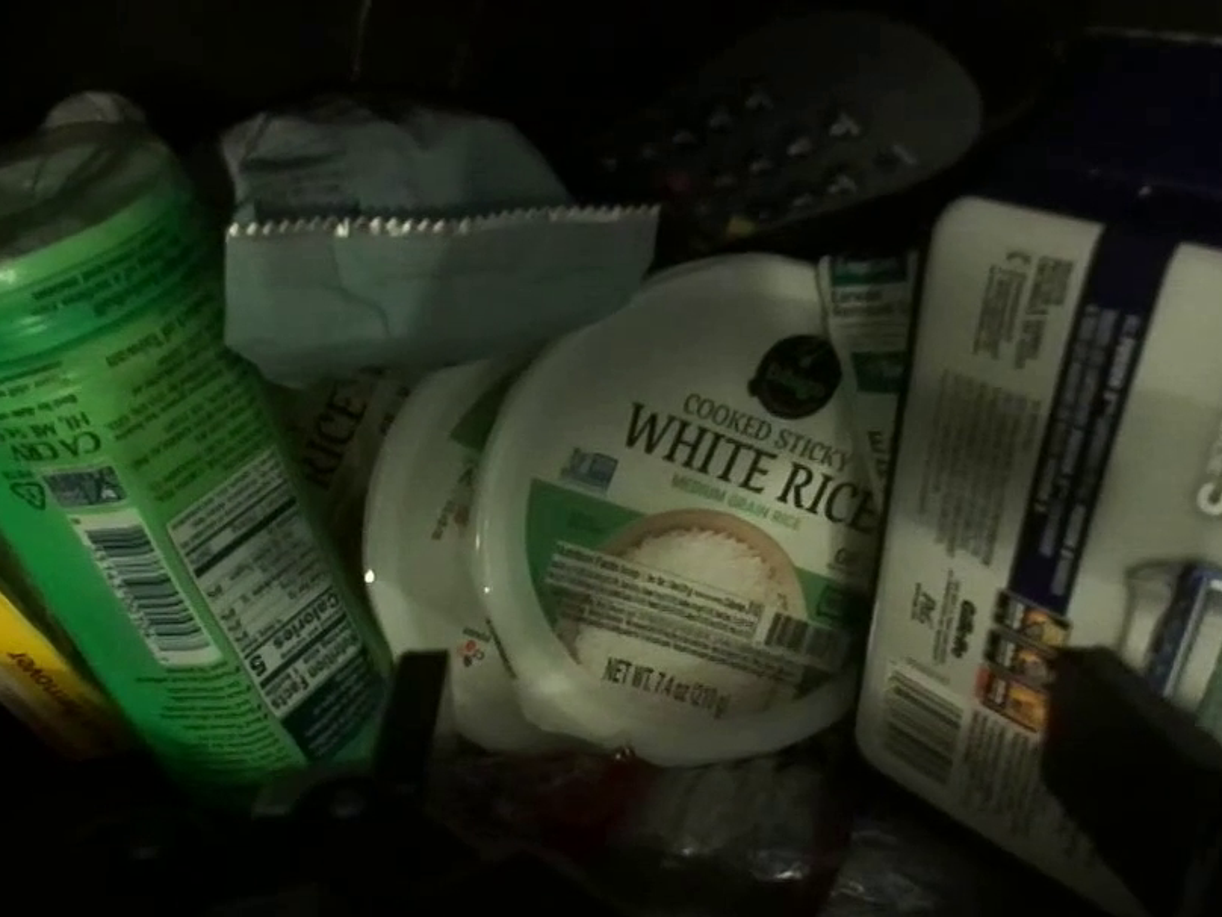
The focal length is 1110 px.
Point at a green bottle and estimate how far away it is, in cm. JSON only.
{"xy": [40, 312], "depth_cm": 20.4}
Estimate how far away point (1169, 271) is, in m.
0.178
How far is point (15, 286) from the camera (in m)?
0.201
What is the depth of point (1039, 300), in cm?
19.5
